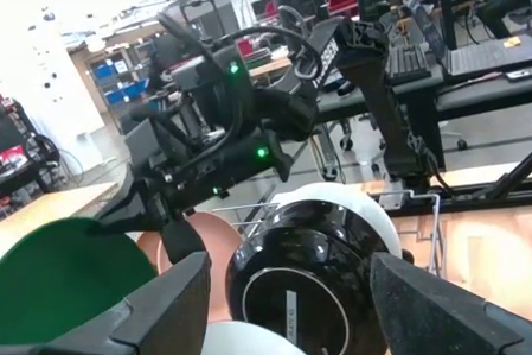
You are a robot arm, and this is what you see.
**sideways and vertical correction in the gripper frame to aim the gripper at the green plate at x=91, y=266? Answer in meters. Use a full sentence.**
To center the green plate at x=91, y=266 on the tool axis, the gripper moves 0.185m to the left and 0.146m down.

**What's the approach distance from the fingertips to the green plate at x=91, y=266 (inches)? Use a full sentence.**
The forward distance from the fingertips along the gripper's axis to the green plate at x=91, y=266 is 10.1in.

